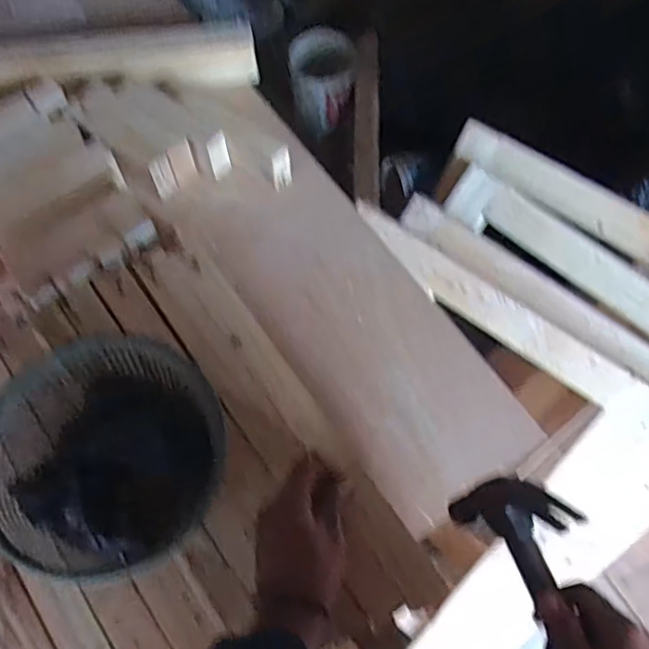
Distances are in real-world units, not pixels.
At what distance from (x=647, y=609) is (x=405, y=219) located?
0.816 metres

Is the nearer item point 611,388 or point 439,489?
point 439,489

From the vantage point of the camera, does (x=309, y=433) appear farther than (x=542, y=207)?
No

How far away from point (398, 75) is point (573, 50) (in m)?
0.461

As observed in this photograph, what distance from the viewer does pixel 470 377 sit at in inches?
26.07

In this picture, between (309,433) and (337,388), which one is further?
(337,388)

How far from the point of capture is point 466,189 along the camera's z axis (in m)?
1.012

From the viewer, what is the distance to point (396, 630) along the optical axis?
111.4cm

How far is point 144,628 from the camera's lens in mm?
522

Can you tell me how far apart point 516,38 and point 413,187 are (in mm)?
667

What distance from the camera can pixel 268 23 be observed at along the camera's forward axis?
1922 millimetres

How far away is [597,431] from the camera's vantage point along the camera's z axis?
2.958 feet

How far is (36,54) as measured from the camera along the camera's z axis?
82.5 centimetres

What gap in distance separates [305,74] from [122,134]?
0.984 meters

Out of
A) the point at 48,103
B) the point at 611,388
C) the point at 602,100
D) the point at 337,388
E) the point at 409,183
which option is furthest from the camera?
the point at 602,100

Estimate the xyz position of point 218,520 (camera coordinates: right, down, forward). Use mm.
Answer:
(-93, 172, 551)

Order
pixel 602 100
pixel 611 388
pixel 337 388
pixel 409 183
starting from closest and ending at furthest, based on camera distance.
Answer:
pixel 337 388 → pixel 611 388 → pixel 409 183 → pixel 602 100

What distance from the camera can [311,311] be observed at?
2.309ft

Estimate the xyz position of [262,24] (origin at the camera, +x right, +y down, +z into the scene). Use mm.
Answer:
(-188, -916, 1923)

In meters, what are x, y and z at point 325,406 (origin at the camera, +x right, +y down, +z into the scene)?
(0.001, 0.086, 0.659)

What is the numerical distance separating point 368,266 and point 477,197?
1.218 ft

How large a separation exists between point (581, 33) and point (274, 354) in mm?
1383

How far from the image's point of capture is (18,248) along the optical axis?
0.652 meters
